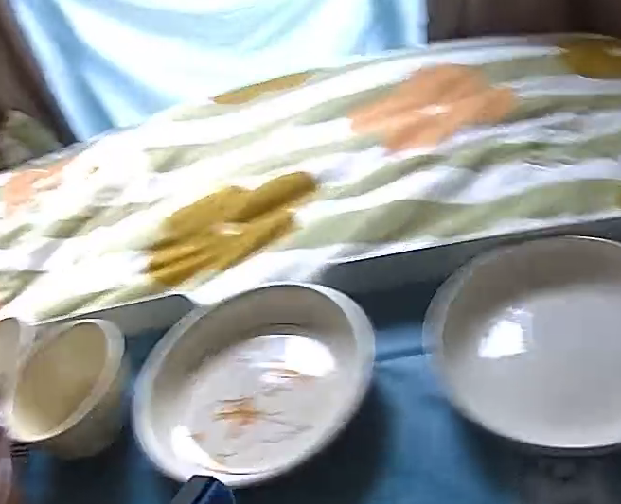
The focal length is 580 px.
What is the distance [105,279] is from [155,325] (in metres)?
0.468

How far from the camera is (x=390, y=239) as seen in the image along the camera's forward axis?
2.511 ft

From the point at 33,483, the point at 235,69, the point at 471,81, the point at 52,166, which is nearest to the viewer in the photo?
the point at 33,483

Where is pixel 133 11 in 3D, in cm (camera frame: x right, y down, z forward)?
(-52.4, -66.9, 147.7)

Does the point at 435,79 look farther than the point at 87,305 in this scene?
Yes

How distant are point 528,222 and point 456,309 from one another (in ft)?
1.322

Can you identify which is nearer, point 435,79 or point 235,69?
point 435,79

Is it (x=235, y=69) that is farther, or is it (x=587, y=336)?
(x=235, y=69)

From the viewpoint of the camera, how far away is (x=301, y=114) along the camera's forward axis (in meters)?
1.116

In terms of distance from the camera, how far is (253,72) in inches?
61.63

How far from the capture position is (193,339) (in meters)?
0.442

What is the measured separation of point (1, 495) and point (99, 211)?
2.744 feet

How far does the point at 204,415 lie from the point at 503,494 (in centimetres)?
21.5

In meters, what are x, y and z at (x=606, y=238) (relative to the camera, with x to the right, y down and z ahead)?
(0.217, -0.014, 0.390)

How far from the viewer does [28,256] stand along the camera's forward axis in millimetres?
1059

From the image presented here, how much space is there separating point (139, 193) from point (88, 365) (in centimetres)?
71.5

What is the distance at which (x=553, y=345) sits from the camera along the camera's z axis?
355 mm

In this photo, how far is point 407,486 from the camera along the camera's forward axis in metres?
0.316

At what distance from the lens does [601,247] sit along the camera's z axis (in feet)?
1.214

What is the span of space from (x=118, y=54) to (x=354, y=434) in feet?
4.965

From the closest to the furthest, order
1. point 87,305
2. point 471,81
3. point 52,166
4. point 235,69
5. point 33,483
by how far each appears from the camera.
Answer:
point 33,483 < point 87,305 < point 471,81 < point 52,166 < point 235,69

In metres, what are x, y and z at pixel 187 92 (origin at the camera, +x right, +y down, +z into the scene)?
(-0.368, -0.461, 1.615)

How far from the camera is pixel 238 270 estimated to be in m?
0.792
